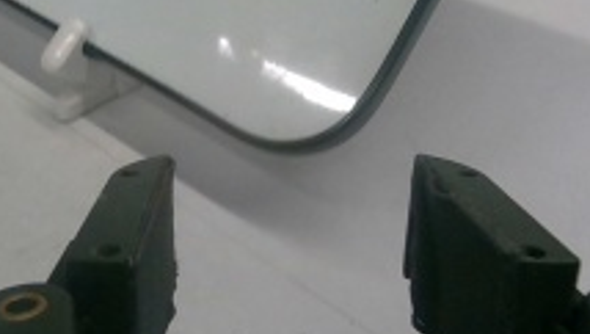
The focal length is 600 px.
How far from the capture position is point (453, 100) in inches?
10.62

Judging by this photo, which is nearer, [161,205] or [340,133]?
[161,205]

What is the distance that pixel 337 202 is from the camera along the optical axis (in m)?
0.218

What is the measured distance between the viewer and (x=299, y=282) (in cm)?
19.1

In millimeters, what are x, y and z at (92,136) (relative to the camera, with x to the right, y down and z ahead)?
(-81, -12, 231)

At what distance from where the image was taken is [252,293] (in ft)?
0.610

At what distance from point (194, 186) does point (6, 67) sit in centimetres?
11.4

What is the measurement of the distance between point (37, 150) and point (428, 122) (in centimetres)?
15.8

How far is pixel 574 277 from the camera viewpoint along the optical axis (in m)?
0.074

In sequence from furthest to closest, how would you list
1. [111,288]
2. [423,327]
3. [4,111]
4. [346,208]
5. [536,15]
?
[536,15]
[4,111]
[346,208]
[423,327]
[111,288]

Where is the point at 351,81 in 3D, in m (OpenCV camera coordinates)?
(0.017, -0.026, 0.185)

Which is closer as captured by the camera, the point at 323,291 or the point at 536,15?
the point at 323,291

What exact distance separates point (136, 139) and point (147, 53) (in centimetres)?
3.7

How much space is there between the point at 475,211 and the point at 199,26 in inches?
5.74

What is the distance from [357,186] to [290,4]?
0.232 feet

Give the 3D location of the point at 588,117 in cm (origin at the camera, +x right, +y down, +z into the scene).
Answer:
(12.5, -2.1, 26.9)

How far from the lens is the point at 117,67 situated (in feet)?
0.714

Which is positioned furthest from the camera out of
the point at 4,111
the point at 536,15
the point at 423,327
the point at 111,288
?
the point at 536,15

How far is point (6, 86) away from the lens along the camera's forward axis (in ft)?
0.815

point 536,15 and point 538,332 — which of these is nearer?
point 538,332

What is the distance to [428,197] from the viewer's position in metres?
0.096

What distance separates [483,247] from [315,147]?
110 millimetres

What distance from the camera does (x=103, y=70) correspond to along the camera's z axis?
9.26 inches
